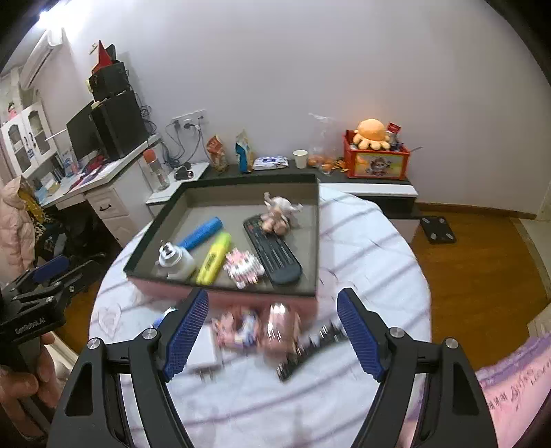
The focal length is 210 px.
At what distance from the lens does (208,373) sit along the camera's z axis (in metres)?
0.20

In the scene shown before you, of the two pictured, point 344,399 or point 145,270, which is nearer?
point 344,399

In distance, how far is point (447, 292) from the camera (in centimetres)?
84.3

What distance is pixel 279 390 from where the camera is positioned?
0.18 meters

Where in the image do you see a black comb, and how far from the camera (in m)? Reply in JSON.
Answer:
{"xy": [310, 347], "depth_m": 0.208}

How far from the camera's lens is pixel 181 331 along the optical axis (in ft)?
0.25

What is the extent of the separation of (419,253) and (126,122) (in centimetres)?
189.5

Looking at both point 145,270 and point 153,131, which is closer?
point 145,270

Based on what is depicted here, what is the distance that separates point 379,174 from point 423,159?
1.495ft

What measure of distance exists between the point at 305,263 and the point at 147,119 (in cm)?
141.3

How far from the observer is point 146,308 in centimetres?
27.7

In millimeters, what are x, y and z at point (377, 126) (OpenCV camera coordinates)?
(504, -524, 822)

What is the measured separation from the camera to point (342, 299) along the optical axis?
0.11m

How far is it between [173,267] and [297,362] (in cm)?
20.5

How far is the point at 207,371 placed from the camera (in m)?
0.21

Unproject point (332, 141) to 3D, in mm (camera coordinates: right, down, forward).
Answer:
(338, -532, 1070)

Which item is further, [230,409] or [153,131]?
[153,131]

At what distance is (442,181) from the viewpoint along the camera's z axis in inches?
43.16
